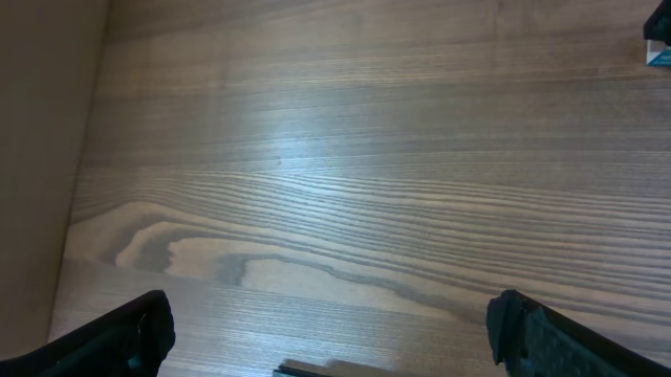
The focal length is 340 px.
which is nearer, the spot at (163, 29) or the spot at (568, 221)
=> spot at (568, 221)
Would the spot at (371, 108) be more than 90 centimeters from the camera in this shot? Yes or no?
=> No
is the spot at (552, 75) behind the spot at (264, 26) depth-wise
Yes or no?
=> No
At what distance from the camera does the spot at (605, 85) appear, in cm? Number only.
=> 35.4
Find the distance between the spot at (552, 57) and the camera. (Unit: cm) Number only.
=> 37.4
